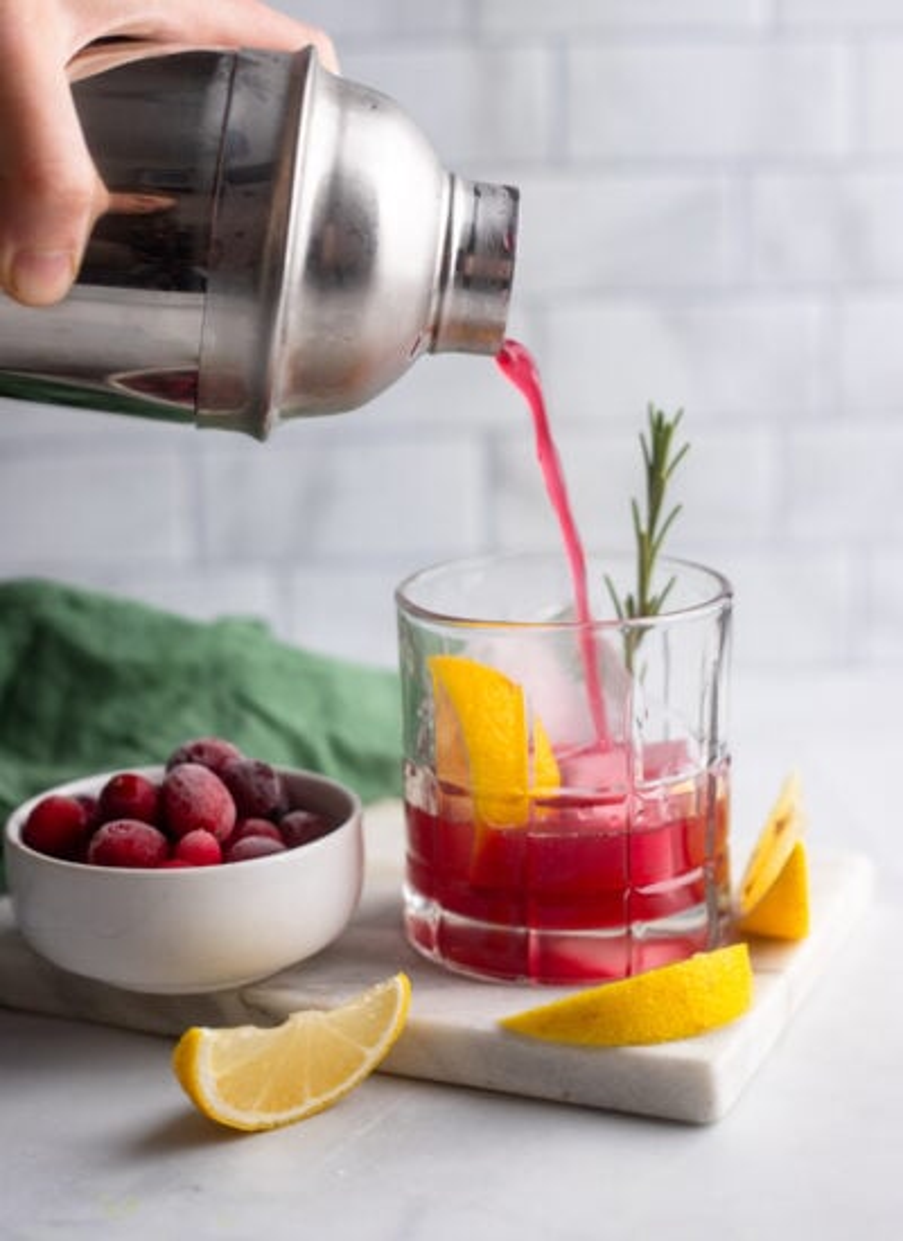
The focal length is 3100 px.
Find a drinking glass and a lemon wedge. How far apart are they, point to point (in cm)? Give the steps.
Drinking glass: pixel (565, 770), depth ≈ 74.4 cm
Lemon wedge: pixel (649, 1005), depth ≈ 70.1 cm
Offset across the image ≈ 5.4 cm
Depth offset = 74.4 - 70.1 = 4.3 cm
Distance = √(offset across the image² + depth offset²) = √(5.4² + 4.3²) = 6.9 cm
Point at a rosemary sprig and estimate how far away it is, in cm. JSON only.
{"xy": [651, 524], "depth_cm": 75.8}
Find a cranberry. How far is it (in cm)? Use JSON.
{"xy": [197, 802], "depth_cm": 73.4}
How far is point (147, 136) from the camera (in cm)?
66.4
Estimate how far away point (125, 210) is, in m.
0.663
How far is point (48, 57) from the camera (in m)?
0.629
